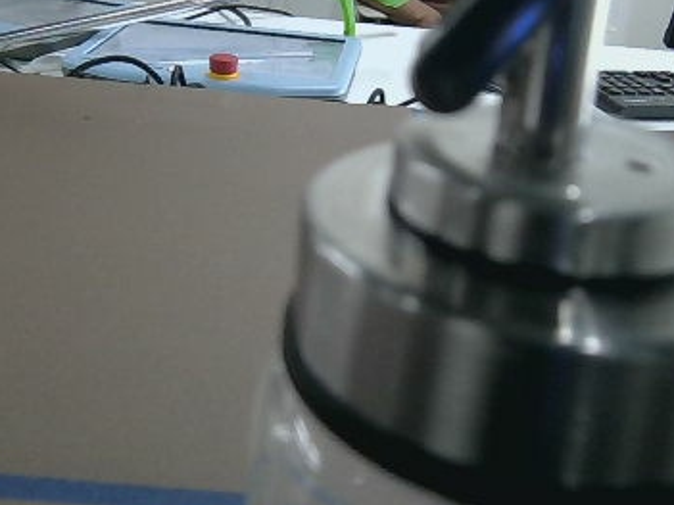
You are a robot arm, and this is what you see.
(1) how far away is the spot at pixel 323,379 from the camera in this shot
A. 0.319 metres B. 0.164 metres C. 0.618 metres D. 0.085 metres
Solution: D. 0.085 metres
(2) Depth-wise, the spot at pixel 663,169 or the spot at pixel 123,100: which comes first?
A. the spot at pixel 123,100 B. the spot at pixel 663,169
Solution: B. the spot at pixel 663,169
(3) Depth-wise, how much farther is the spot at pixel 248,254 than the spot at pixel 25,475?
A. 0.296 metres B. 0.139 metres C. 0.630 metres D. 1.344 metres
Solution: B. 0.139 metres
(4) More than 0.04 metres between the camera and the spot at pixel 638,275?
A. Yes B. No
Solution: A. Yes
